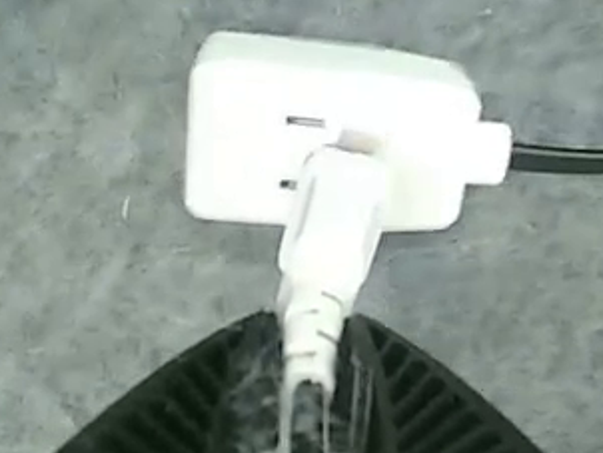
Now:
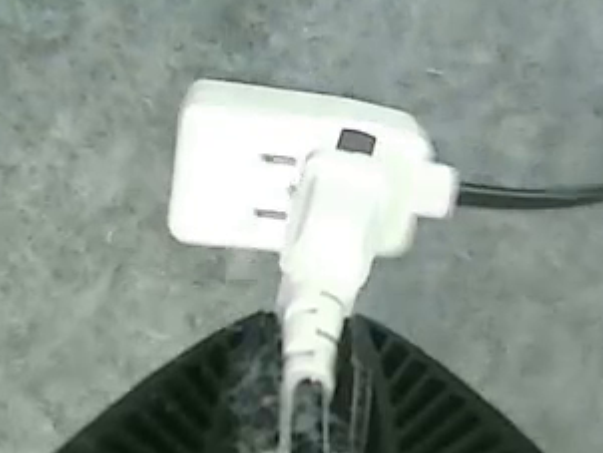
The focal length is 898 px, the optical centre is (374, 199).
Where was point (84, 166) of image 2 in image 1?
[93, 131]
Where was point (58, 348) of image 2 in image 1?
[76, 335]
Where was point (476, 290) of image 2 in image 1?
[539, 267]
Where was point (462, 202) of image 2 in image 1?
[517, 166]
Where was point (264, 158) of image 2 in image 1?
[289, 121]
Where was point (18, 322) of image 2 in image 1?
[30, 306]
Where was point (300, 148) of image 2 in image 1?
[325, 102]
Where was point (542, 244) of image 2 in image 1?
out of view
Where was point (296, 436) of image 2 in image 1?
moved
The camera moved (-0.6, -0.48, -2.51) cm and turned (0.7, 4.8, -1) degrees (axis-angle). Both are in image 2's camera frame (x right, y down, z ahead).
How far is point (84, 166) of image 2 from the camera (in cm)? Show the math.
Same point in image 1: (93, 131)
Lens distortion: small
Corrected for the turn = (93, 131) rotated by (-0.7, -4.8, 1) degrees = (9, 134)
Disparity in x = 9 - 84 = -75 px
Pixels from centre = 9 - 374 = -365 px
Depth = (focal length * move right - pixels from centre * move ahead) / disparity = (898 * (-0.6) - (-365) * (-2.51)) / (-75) = (-538.8 - 916.15) / (-75) = -1454.95 / (-75) = 19.4 cm
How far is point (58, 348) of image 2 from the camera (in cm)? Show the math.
Same point in image 1: (76, 335)
Lens distortion: small
Corrected for the turn = (76, 335) rotated by (-0.7, -4.8, 1) degrees = (-13, 345)
Disparity in x = -13 - 58 = -71 px
Pixels from centre = -13 - 374 = -387 px
Depth = (focal length * move right - pixels from centre * move ahead) / disparity = (898 * (-0.6) - (-387) * (-2.51)) / (-71) = (-538.8 - 971.37) / (-71) = -1510.17 / (-71) = 21.3 cm
